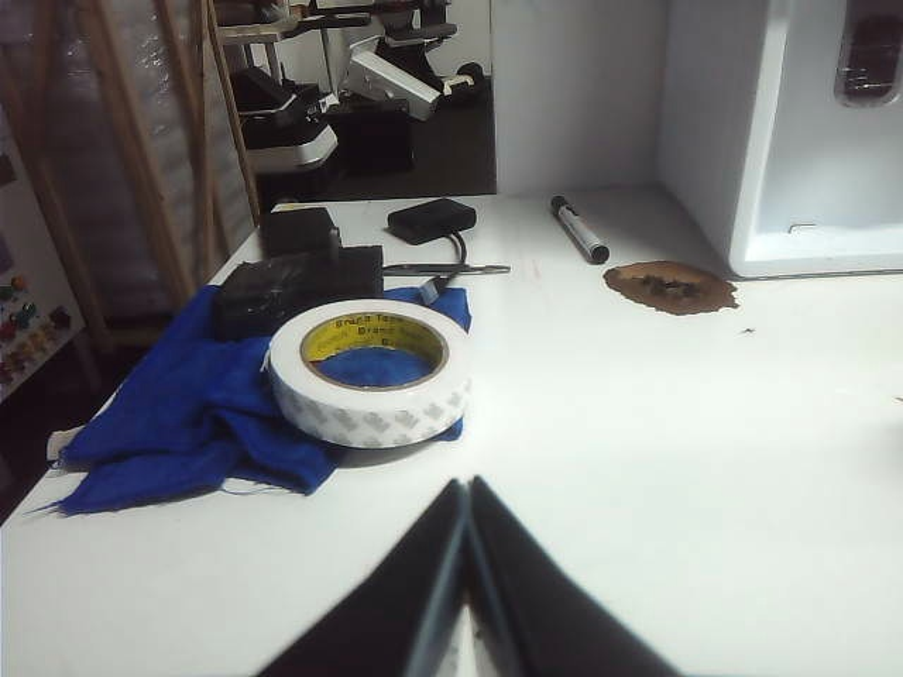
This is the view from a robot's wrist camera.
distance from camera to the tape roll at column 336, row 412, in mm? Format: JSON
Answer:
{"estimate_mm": 323}
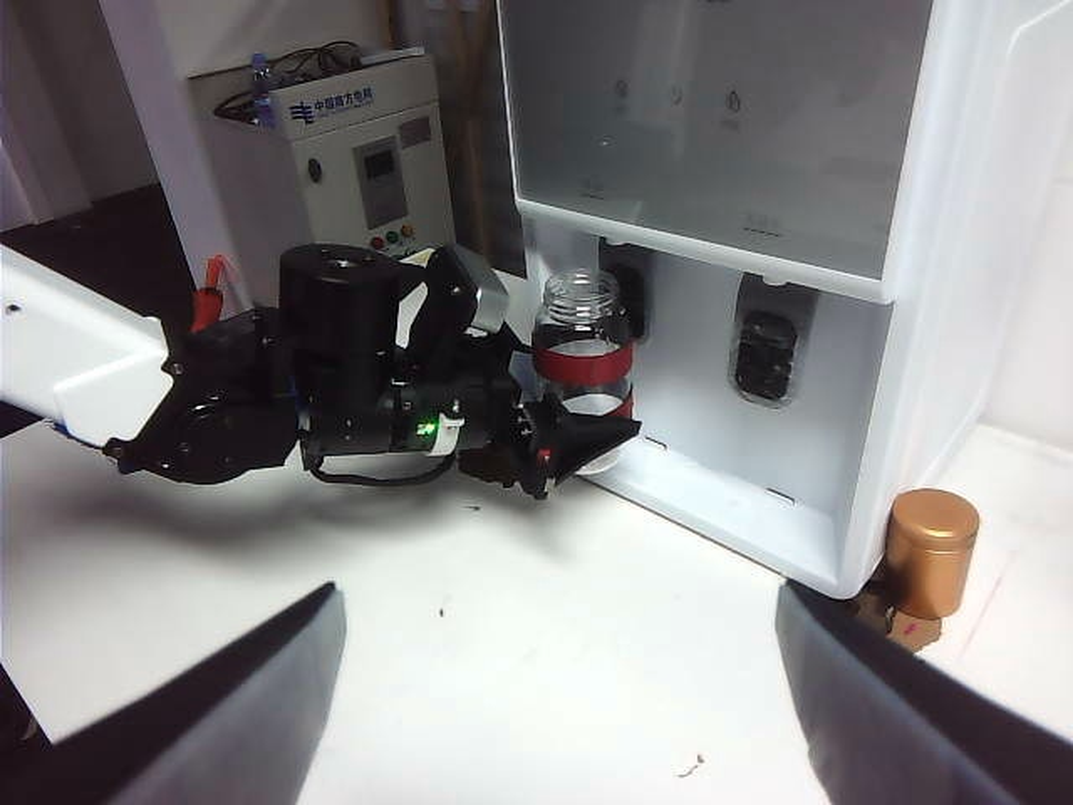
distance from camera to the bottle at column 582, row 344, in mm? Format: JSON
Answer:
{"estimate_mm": 455}
